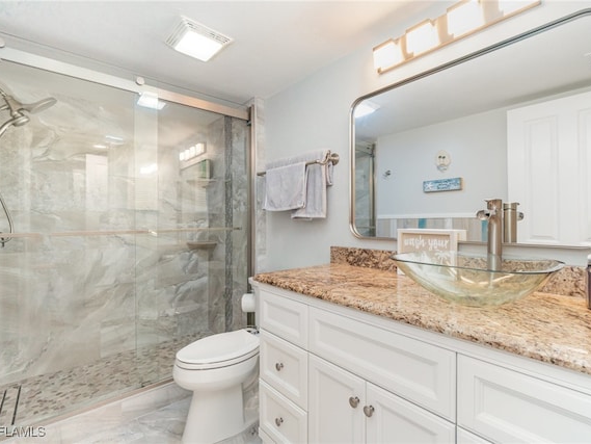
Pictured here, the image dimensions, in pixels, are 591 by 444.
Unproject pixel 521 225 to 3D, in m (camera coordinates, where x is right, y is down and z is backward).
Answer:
(0.84, 0.01, -1.07)

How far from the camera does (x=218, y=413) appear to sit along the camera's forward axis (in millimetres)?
1536

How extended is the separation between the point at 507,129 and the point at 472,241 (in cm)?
45

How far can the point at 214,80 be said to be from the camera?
6.89ft

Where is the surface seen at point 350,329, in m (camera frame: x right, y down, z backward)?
(0.18, 0.34, -0.95)

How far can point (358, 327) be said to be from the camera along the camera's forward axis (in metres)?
0.93

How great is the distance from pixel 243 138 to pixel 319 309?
5.76 ft

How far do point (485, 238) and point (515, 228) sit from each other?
0.36 feet

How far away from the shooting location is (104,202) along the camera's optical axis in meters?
2.05

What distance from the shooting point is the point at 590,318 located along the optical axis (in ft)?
2.39

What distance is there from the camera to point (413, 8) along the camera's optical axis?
4.34 ft

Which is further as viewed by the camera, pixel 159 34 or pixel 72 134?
pixel 72 134

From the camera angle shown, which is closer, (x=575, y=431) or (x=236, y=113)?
(x=575, y=431)

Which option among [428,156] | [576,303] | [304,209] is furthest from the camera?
[304,209]

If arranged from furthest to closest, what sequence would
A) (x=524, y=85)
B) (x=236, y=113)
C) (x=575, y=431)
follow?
1. (x=236, y=113)
2. (x=524, y=85)
3. (x=575, y=431)

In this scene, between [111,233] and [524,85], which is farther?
[111,233]

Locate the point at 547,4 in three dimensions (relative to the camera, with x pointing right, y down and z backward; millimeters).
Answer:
(884, -760, -1008)

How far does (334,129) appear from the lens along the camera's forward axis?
178 cm

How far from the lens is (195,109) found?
2222mm

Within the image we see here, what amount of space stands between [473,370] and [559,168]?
78 cm

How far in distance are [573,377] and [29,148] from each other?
2562mm

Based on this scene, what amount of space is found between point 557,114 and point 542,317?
711 millimetres

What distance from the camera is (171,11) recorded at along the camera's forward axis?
4.63ft
